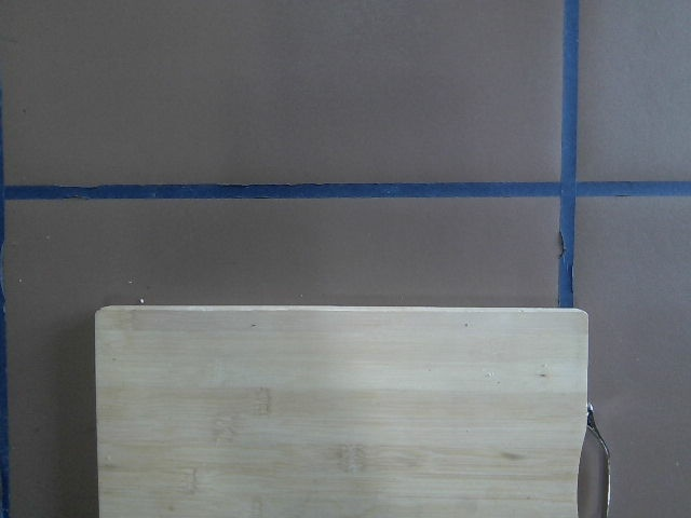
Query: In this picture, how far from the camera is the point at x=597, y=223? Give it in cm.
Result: ~34.4 cm
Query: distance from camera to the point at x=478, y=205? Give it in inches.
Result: ~13.6 in
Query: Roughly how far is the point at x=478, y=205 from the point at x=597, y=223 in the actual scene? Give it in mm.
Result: ~82 mm
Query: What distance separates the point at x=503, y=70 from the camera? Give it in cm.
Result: ~34.3 cm
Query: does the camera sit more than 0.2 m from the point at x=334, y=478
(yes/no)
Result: yes
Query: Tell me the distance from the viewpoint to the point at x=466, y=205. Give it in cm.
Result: ~34.6 cm
